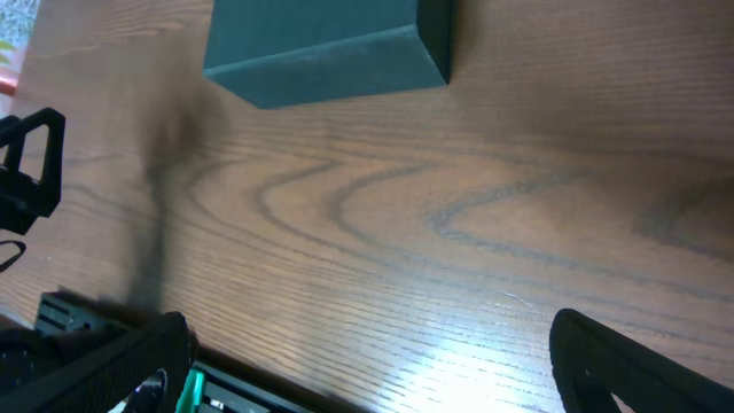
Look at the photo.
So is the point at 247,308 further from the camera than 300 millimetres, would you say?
yes
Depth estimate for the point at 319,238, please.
340 millimetres
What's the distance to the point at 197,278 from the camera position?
404 millimetres
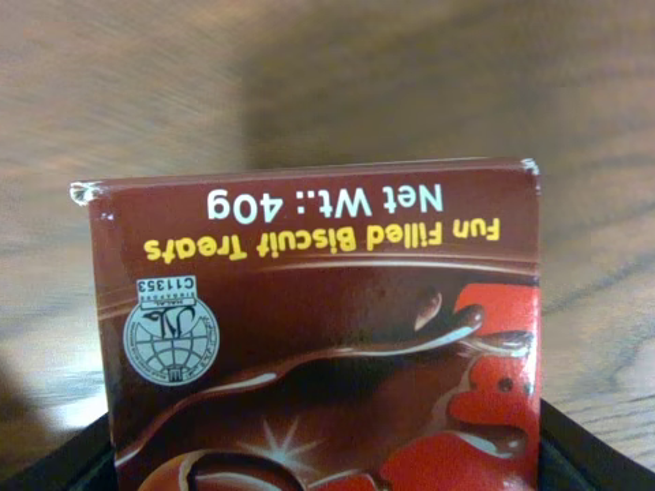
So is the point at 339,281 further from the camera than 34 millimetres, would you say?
yes
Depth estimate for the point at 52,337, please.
131 millimetres
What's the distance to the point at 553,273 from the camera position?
129 millimetres
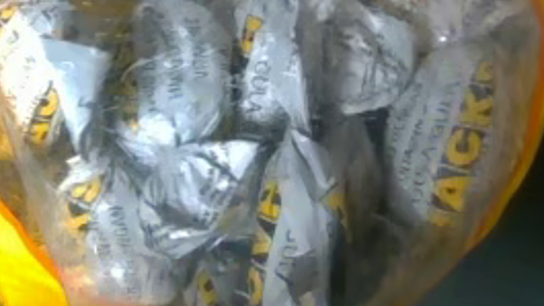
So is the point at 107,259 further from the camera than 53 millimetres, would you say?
yes
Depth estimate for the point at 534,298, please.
240 millimetres
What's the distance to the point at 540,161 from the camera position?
250 millimetres
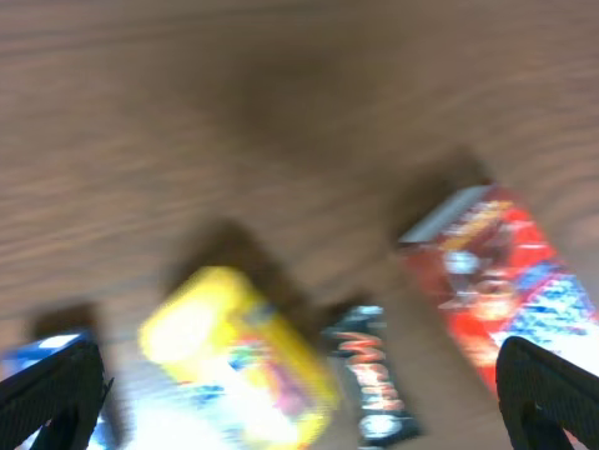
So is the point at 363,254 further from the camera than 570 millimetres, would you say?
no
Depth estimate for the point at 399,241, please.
259 millimetres
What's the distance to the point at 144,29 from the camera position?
242 millimetres
